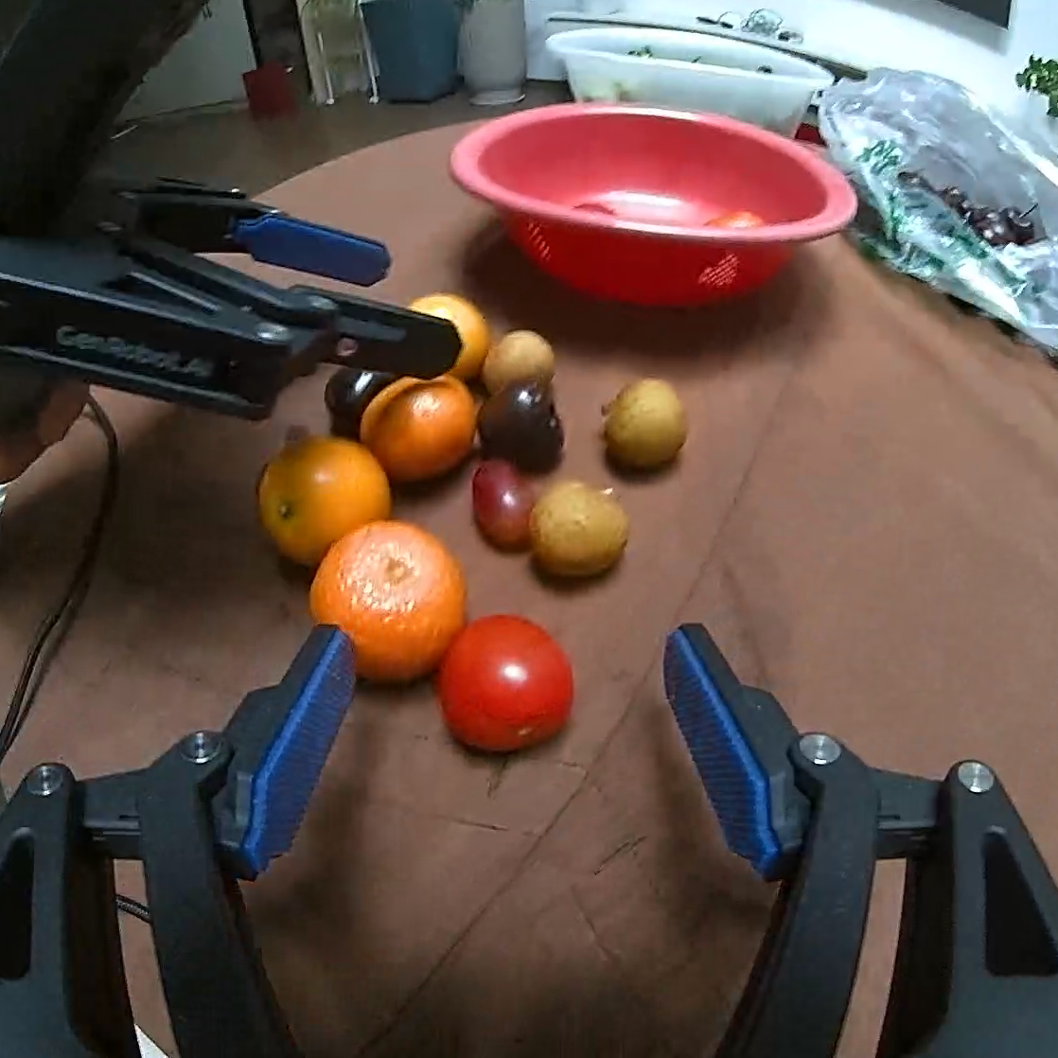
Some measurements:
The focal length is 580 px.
how wide the tan fruit at (580, 526) is in mm? Answer in a sentence.
Answer: The breadth of the tan fruit at (580, 526) is about 27 millimetres.
What is the Euclidean distance between the red grape at (502, 496) and the red bowl at (611, 197) in mm? Answer in a sentence.
Answer: The estimated distance from the red bowl at (611, 197) to the red grape at (502, 496) is 223 millimetres.
Which is nearer to the camera, would you say: the red bowl at (611, 197) or the tan fruit at (580, 526)? Answer in a sentence.
Answer: Between the tan fruit at (580, 526) and the red bowl at (611, 197), the nearer to the camera turns out to be the tan fruit.
Can you estimate how far the tan fruit at (580, 526) is from the white tub at (759, 86) in mm? Answer in a sentence.
Answer: The vector from the white tub at (759, 86) to the tan fruit at (580, 526) has a length of 306 millimetres.
